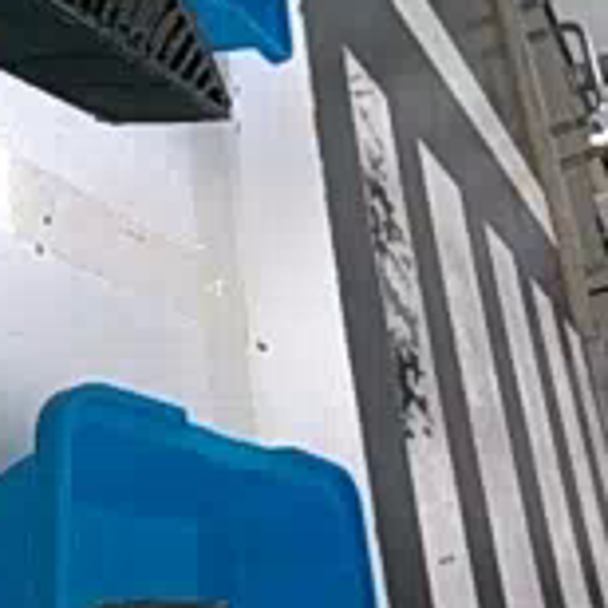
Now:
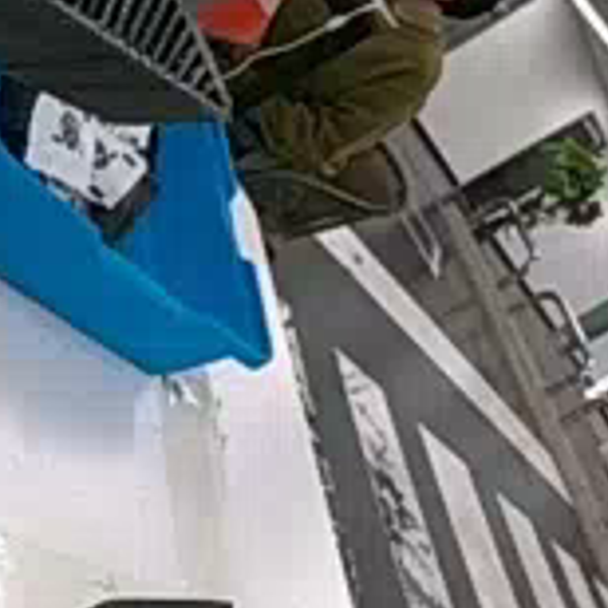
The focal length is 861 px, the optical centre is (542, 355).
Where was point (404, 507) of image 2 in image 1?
[393, 219]
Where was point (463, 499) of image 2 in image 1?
[451, 222]
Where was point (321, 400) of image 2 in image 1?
[324, 97]
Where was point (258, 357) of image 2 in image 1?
[280, 53]
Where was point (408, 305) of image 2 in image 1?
[424, 11]
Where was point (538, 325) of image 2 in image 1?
[556, 58]
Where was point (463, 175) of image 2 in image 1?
out of view
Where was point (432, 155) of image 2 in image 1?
out of view
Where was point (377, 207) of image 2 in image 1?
out of view
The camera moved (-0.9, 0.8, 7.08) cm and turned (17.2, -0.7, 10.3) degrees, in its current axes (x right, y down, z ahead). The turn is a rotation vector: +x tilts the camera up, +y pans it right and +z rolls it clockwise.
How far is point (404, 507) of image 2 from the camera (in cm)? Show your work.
Match in image 1: (393, 219)
Lens distortion: small
Without the rotation = (393, 219) rotated by (-17.2, 0.7, -10.3) degrees = (405, 506)
Disparity in x = 405 - 404 = 1 px, too small to triangulate
Depth ≈ 326.6 cm
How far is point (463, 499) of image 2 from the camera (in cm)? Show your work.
Match in image 1: (451, 222)
Lens distortion: small
Without the rotation = (451, 222) rotated by (-17.2, 0.7, -10.3) degrees = (463, 499)
Disparity in x = 463 - 463 = 0 px, too small to triangulate
Depth ≈ 411.3 cm
